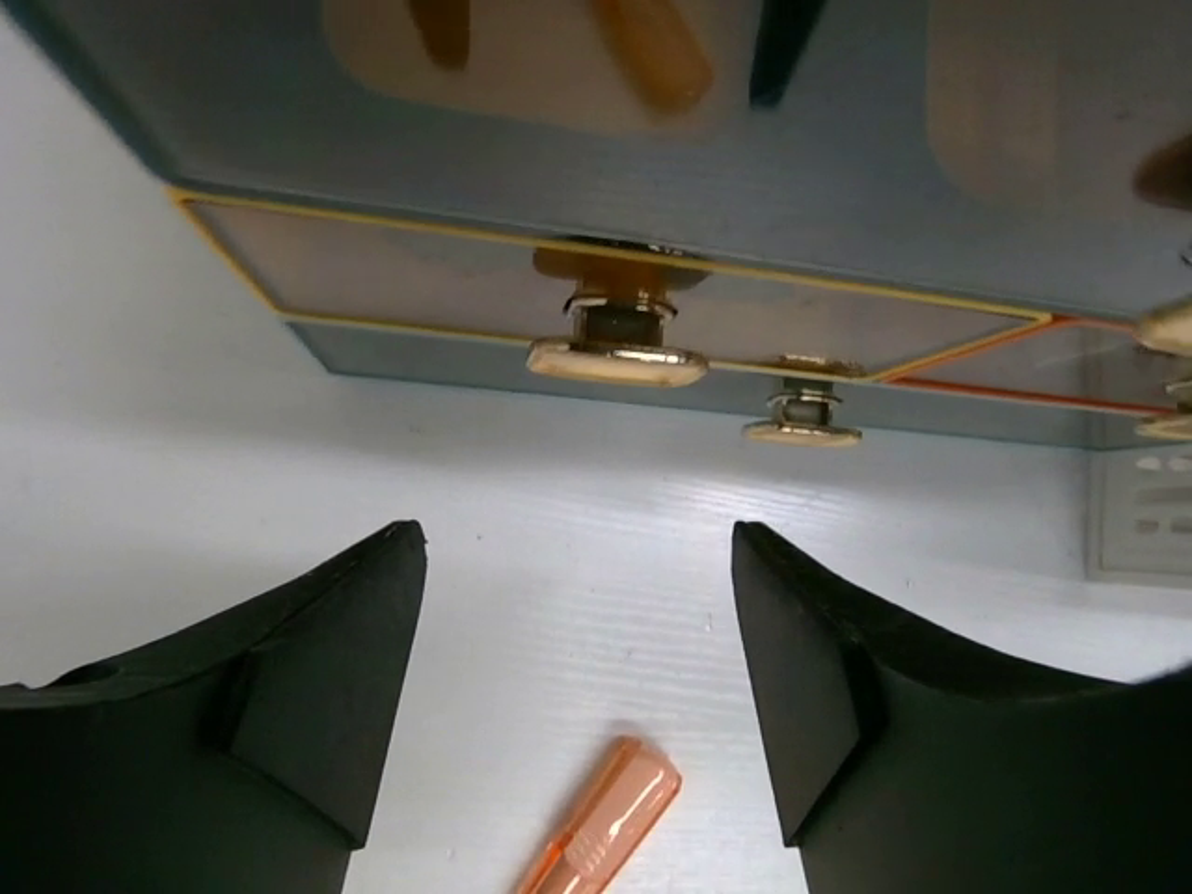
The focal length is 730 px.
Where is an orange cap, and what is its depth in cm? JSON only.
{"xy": [630, 792], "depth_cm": 25.9}
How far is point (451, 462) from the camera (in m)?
0.268
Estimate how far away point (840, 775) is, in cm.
8.2
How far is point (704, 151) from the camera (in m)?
0.094
